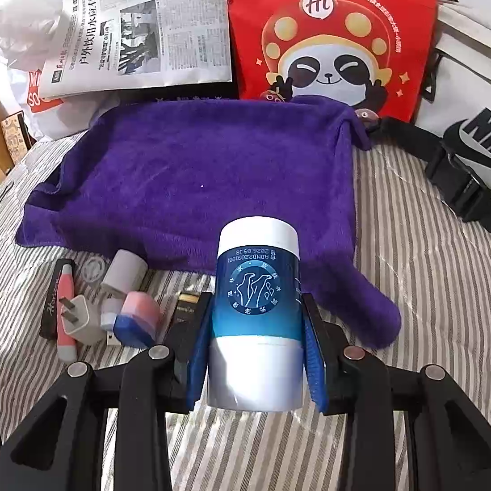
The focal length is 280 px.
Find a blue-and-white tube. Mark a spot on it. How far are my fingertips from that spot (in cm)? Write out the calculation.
Where the fingertips would meet: pixel (258, 305), depth ≈ 12.9 cm
Blue-and-white tube: pixel (256, 321), depth ≈ 8.9 cm
Ahead = object depth - fingertip depth = 8.9 - 12.9 = -4.0 cm
Right of the fingertips ≈ -0.1 cm
Down from the fingertips ≈ -0.6 cm
Distance = √(ahead² + right² + down²) = √((-4.0)² + (-0.1)² + (-0.6)²) = 4.0 cm
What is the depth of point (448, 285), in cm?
18.1
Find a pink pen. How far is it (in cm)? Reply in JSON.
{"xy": [65, 286], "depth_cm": 19.0}
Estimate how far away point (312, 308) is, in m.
0.10
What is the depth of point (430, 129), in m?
0.27
